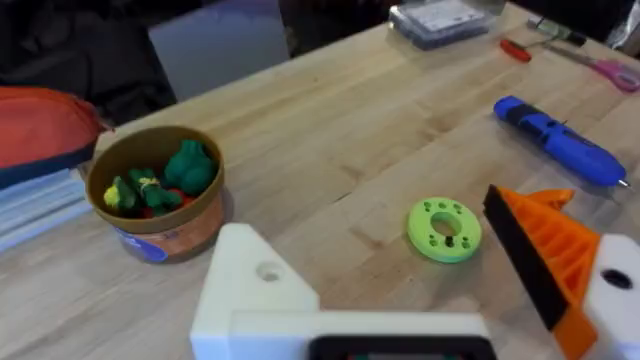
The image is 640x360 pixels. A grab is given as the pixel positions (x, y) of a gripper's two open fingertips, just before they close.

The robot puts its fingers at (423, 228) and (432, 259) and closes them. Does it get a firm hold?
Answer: No

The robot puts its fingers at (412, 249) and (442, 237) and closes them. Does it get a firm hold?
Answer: Yes

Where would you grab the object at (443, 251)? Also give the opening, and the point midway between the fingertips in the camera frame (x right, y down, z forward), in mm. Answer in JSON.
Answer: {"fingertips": [[437, 269], [439, 229]], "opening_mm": 57, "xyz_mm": [148, 79, 442]}

